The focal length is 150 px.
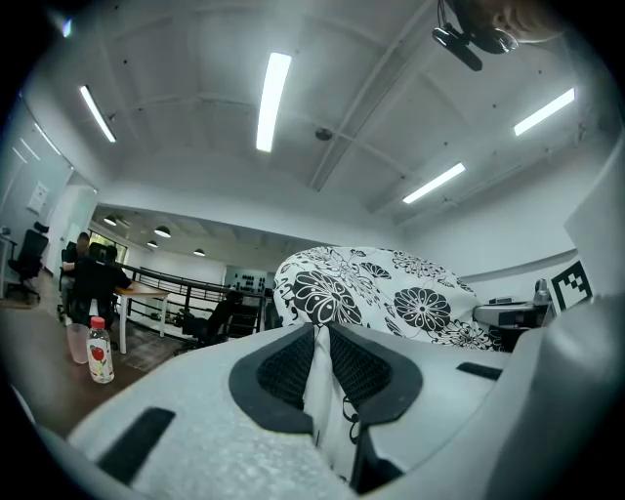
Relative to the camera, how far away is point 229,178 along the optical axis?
1963 millimetres

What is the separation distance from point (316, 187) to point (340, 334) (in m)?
2.60

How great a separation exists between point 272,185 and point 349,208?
137.9 centimetres

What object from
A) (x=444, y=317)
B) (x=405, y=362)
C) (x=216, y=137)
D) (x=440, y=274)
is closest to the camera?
(x=405, y=362)

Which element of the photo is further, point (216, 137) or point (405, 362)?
point (216, 137)

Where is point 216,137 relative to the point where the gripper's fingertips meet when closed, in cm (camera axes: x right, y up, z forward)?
(-162.1, 188.8, 168.1)

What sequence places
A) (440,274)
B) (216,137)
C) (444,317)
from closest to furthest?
(444,317), (440,274), (216,137)

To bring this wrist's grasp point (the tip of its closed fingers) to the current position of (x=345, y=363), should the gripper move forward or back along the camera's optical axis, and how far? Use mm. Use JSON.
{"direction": "back", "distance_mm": 29}

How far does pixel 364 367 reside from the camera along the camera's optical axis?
0.07m

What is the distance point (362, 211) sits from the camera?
105.96 inches

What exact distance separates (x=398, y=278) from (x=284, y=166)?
265.5 centimetres

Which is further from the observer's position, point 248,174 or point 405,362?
point 248,174

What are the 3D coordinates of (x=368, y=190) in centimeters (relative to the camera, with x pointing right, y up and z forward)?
(105.3, 115.9, 271.1)

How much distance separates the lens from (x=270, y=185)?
217.7cm

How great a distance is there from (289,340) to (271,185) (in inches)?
96.79

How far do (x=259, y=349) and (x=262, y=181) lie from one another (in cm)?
249.2

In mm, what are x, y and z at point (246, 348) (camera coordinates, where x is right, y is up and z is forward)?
(-37, -54, 67)

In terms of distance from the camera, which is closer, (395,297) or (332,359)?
(332,359)

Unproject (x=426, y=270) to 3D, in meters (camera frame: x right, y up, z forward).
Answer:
(0.215, -0.042, 0.246)

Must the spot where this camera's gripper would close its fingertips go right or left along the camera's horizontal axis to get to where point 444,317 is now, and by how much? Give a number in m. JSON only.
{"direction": "right", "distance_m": 0.193}

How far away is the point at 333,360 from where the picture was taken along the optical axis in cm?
9.5

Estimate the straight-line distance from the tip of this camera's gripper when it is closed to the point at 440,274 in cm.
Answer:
26.7

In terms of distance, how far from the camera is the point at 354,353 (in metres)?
0.07

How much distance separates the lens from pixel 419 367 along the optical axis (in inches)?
1.74

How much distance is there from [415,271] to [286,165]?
2.65 metres

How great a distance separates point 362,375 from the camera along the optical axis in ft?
0.21

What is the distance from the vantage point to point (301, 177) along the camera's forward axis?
238.2 cm
